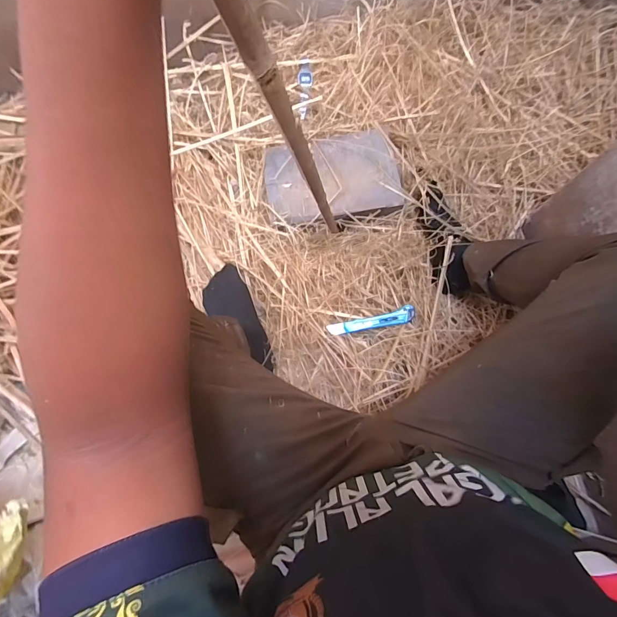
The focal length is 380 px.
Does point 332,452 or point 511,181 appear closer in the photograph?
point 332,452

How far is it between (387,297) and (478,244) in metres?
0.205

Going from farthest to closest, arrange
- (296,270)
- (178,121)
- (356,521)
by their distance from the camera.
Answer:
1. (178,121)
2. (296,270)
3. (356,521)

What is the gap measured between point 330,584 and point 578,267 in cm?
43.9

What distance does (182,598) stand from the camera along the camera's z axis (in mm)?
175

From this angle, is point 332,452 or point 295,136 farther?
point 332,452

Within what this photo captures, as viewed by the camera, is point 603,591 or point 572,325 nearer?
point 603,591

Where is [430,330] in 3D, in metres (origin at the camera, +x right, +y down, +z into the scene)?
(0.241, 0.044, 0.741)

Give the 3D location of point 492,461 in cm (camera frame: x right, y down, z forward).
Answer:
(20.8, 17.2, 42.4)

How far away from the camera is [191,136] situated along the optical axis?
2.835 ft

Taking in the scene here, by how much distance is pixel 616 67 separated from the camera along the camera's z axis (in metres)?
0.898

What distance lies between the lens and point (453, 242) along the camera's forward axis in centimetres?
76.6

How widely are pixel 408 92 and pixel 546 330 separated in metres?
0.658

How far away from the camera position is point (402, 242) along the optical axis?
82.6 centimetres

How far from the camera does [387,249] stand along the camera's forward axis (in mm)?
751

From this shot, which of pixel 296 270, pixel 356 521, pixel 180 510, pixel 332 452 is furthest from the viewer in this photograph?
pixel 296 270

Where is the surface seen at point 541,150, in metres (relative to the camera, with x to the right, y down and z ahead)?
(0.521, -0.354, 0.838)

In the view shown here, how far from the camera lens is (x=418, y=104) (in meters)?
0.856

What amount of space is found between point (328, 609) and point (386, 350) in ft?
1.861

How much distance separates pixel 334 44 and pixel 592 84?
632 mm

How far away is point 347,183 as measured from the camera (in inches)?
30.57

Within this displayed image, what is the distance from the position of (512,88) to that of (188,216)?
80.7 cm

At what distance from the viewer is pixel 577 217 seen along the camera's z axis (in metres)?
0.682
